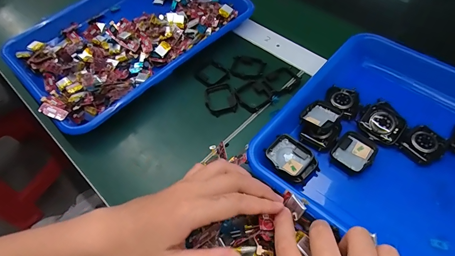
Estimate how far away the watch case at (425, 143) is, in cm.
30.6
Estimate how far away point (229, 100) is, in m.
0.379
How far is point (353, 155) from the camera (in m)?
0.303
